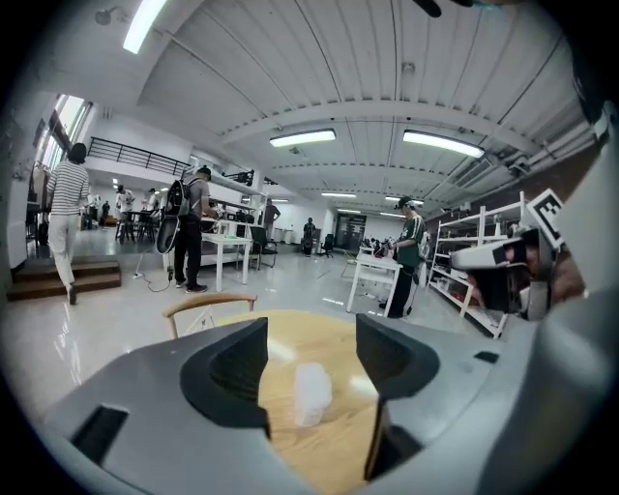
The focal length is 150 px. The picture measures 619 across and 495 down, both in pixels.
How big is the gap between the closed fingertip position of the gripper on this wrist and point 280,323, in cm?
38.2

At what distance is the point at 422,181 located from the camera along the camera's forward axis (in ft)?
10.717

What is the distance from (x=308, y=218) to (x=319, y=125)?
3370 millimetres

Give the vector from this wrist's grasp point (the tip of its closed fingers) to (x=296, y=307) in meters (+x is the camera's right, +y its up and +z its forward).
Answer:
(-0.225, -0.777, 1.772)

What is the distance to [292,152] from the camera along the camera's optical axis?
2.539 metres

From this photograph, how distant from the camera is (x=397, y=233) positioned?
4.901m

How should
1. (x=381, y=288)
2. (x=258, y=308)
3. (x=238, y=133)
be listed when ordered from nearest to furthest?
(x=258, y=308)
(x=238, y=133)
(x=381, y=288)

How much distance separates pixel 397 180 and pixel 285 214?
400.3cm

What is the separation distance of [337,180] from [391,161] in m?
2.003

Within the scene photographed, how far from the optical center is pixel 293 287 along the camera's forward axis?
2571 mm

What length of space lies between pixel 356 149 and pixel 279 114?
1.698m

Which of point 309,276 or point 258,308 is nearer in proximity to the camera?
point 258,308

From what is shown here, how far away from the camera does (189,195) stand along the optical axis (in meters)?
1.463

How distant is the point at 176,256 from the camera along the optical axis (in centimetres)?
157.2

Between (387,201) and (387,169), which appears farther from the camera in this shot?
(387,201)

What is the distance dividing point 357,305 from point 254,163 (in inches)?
167.69

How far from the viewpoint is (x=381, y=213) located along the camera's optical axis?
4.873 metres

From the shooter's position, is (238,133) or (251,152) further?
(251,152)

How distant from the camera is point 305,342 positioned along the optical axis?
35.7 centimetres

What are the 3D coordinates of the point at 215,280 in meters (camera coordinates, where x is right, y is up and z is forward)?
(-1.630, -0.574, 2.153)

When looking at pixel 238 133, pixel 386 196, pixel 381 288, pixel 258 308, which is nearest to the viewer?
pixel 258 308

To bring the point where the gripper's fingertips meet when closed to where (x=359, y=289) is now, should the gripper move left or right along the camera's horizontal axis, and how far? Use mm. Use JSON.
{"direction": "right", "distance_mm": 970}

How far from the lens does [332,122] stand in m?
2.021

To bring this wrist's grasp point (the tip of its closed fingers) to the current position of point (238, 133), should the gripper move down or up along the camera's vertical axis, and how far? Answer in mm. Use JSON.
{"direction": "up", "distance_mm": 2316}

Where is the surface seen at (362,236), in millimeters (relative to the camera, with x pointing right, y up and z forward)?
(1813, 378, 5164)

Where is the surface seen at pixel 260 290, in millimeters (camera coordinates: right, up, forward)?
(-828, -702, 2208)

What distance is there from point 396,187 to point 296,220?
366.5cm
